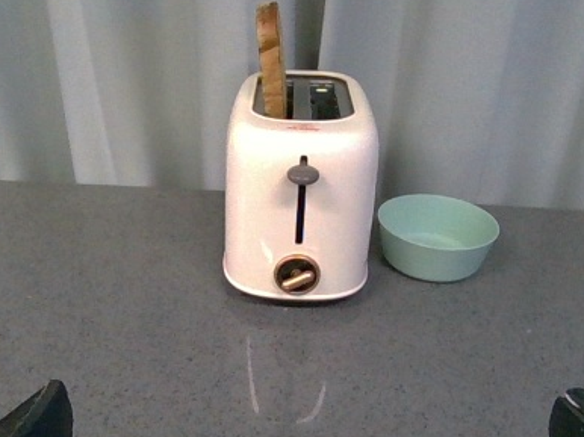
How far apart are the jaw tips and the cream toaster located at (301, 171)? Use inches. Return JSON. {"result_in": 14.5}
